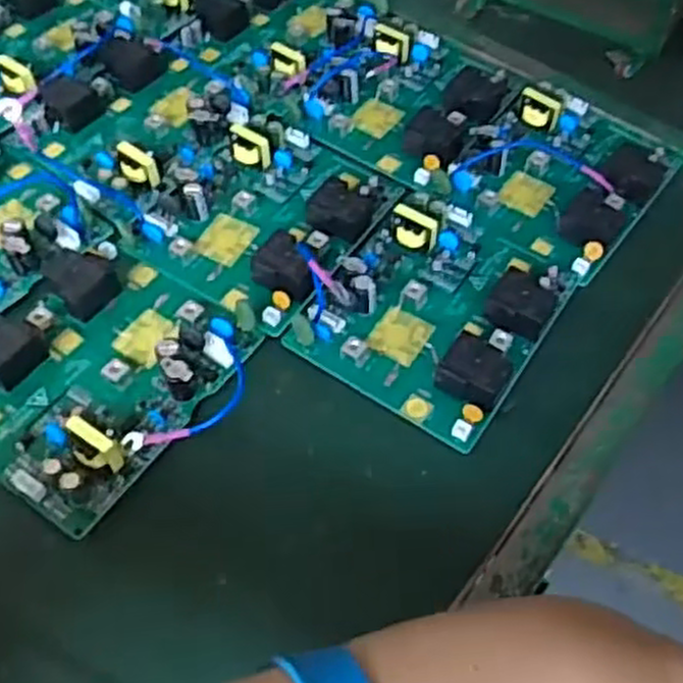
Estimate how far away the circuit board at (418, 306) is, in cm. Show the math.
Endpoints: (496, 201), (364, 394)
Real span ≈ 12.6 cm
Apparent span = √((496 - 364)² + (394 - 201)²) = 234 px
Focal length ≈ 780 px
Distance from the camera = focal length × real span / apparent span = 780 × 12.6 / 234 = 42.0 cm
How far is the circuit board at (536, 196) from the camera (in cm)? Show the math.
Endpoints: (412, 118), (617, 249)
Real span ≈ 15.3 cm
Apparent span = √((617 - 412)² + (249 - 118)²) = 243 px
Distance from the camera = focal length × real span / apparent span = 780 × 15.3 / 243 = 49.1 cm
